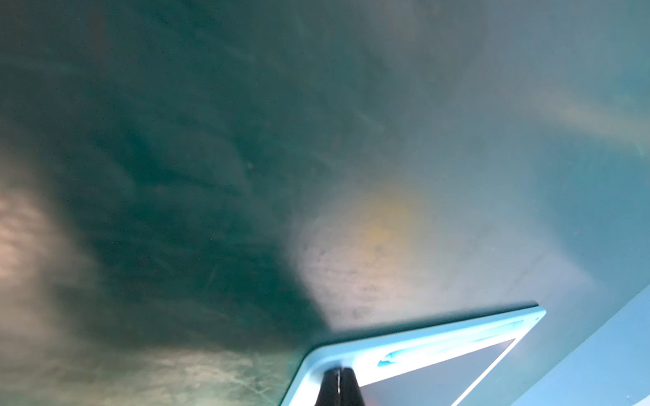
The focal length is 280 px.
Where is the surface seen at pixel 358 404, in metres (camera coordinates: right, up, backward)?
(0.009, -0.050, -0.073)

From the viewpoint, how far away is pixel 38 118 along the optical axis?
3.5cm

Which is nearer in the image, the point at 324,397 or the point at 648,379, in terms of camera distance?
the point at 324,397

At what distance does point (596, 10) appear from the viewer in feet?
0.195

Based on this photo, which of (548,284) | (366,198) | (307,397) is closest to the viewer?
(366,198)

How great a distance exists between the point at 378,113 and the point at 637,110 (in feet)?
0.357

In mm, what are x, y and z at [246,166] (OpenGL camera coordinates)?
(-13, 6, -48)

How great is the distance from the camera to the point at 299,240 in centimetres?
6.2

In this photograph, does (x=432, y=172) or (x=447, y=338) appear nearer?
(x=432, y=172)

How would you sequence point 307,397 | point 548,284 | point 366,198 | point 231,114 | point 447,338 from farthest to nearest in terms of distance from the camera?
point 548,284, point 447,338, point 307,397, point 366,198, point 231,114

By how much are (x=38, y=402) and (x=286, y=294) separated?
5.2cm

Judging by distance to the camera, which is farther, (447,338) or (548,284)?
(548,284)

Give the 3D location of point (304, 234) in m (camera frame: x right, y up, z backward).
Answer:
(-0.004, -0.007, -0.062)

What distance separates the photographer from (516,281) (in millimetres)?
137

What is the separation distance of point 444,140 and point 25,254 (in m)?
0.077

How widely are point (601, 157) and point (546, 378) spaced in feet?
1.889

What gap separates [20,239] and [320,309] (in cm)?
6.1

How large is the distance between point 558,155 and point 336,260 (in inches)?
3.15

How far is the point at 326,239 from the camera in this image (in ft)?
0.214

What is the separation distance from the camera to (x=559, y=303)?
0.680 feet

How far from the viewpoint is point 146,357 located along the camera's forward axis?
6.3cm

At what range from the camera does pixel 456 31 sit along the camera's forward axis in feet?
0.161

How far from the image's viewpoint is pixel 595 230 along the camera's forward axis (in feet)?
0.480
